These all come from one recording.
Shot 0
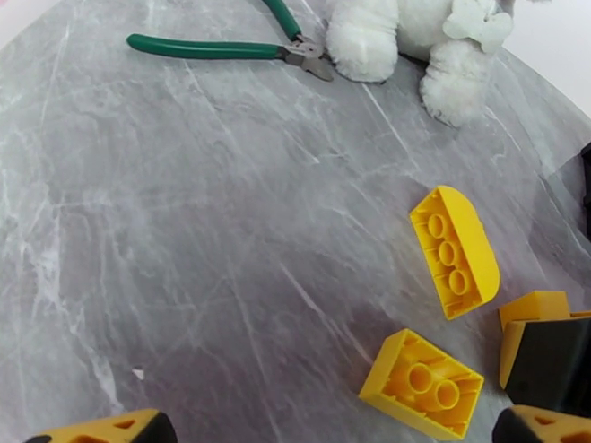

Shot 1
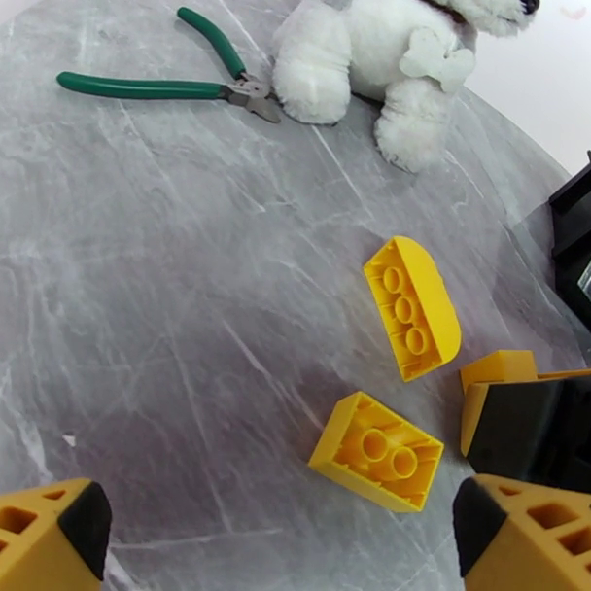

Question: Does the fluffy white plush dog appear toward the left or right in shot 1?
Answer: Right

